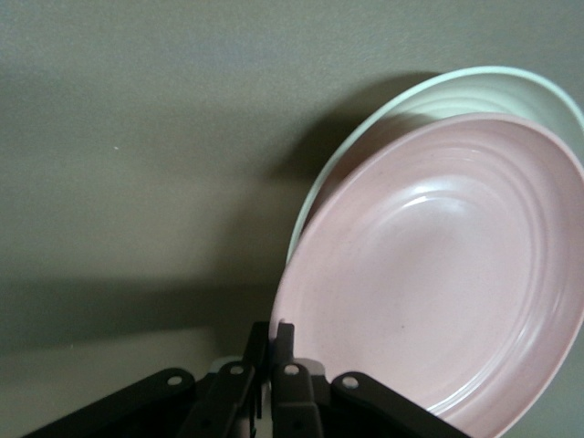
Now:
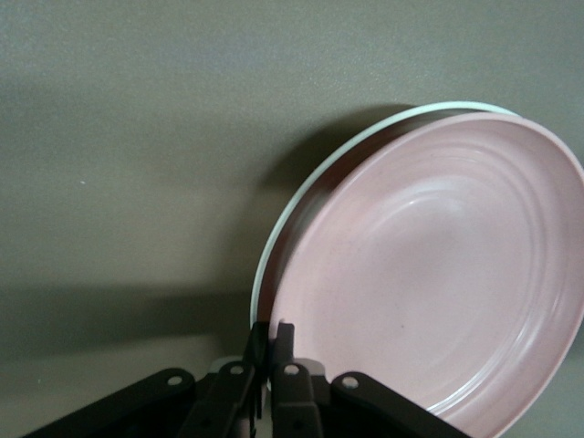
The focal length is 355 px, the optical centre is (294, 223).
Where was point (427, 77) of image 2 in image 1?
[453, 47]
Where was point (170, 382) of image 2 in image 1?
on the gripper
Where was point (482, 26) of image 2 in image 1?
out of view
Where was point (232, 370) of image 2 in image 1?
on the gripper
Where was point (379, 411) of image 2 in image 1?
on the gripper
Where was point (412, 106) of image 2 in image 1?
[438, 76]
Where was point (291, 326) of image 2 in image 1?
on the gripper
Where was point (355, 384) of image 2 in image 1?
on the gripper
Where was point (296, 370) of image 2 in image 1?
on the gripper
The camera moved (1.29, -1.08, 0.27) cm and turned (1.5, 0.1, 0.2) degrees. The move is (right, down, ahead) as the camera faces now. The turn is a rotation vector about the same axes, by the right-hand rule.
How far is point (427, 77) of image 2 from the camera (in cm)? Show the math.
Same point in image 1: (453, 47)
Lens distortion: small
With the camera's turn undone = (453, 47) rotated by (-1.5, -0.1, -0.2) degrees = (450, 58)
Shift in x = 450 - 427 = 23 px
Pixels from centre = 450 - 294 = 156 px
Depth = (focal length * move right - pixels from centre * move ahead) / shift = (355 * 1.29 - 156 * 0.27) / 23 = (457.95 - 42.12) / 23 = 415.83 / 23 = 18.1 cm
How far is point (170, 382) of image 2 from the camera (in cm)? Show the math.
Same point in image 1: it moves with the camera, so can't triangulate
Estimated depth ≈ 10.9 cm
